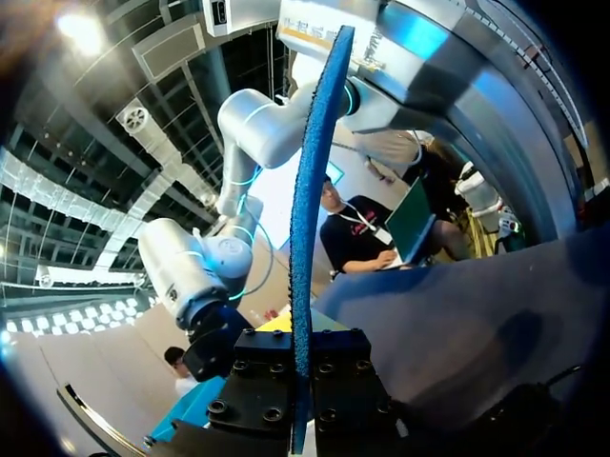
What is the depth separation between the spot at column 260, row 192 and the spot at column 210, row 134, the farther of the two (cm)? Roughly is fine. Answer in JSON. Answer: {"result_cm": 252}
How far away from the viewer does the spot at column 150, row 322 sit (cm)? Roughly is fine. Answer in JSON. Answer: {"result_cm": 187}
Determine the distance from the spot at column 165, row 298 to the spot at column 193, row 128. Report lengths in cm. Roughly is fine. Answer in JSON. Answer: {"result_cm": 533}
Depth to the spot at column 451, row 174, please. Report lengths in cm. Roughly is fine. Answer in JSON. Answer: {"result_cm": 199}
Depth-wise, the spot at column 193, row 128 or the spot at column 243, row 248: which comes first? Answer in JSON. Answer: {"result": "spot at column 243, row 248"}
